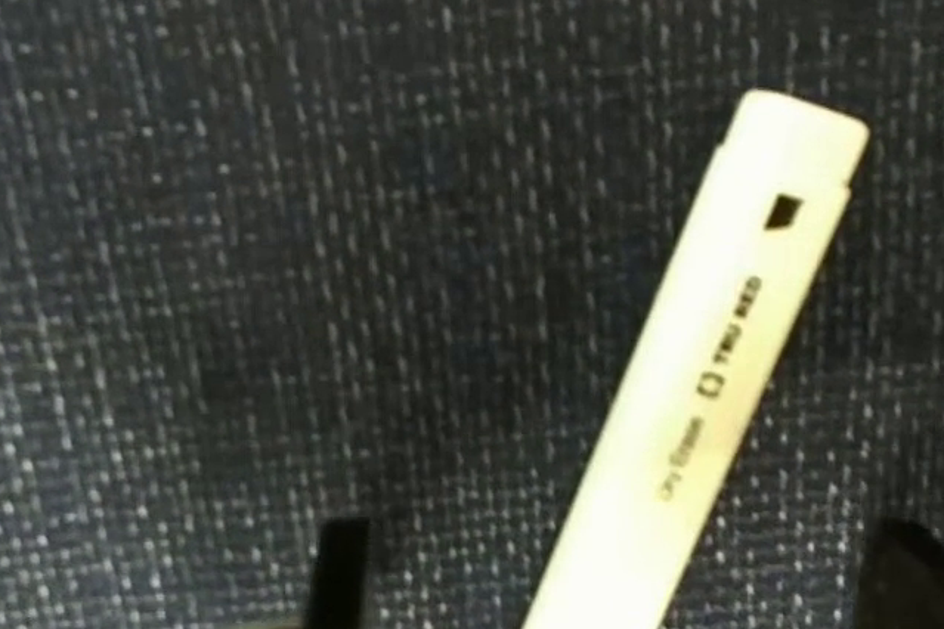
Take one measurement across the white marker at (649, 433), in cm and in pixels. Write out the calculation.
True span ≈ 2.0 cm
Opposite edges: (607, 416), (728, 467)
Span in the image = √((728 - 607)² + (467 - 416)²) = 131 px
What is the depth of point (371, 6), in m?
0.139
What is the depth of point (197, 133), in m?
0.144
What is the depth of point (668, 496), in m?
0.162
